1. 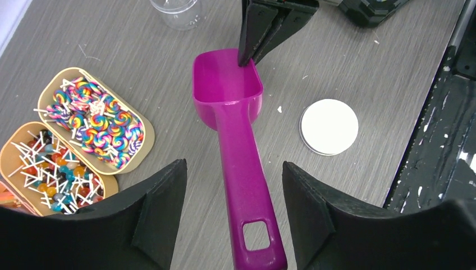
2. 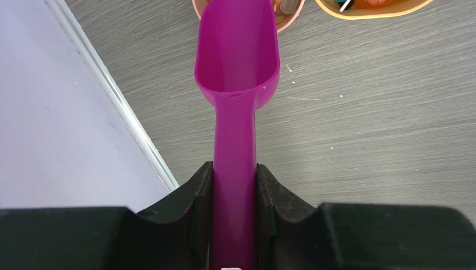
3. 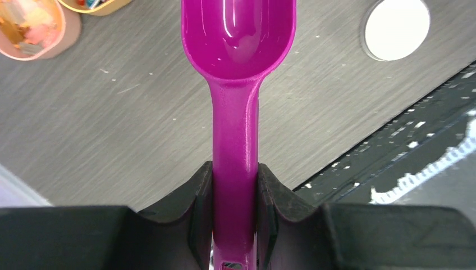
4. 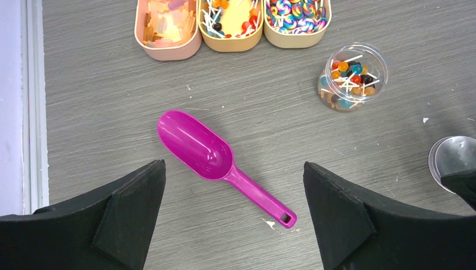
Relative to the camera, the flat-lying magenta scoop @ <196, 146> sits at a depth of thirty-four centimetres.
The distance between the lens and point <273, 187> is thirty-five centimetres.
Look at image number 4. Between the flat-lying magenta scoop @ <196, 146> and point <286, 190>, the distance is fourteen centimetres.
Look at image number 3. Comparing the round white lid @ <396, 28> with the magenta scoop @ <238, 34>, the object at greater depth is the round white lid.
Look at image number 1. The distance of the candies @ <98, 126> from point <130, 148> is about six centimetres.
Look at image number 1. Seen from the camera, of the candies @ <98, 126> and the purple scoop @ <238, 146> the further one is the candies.
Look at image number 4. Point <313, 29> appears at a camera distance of thirty-nine centimetres.
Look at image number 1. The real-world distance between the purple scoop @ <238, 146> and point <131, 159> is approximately twenty-six centimetres.
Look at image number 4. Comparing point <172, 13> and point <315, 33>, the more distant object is point <172, 13>.
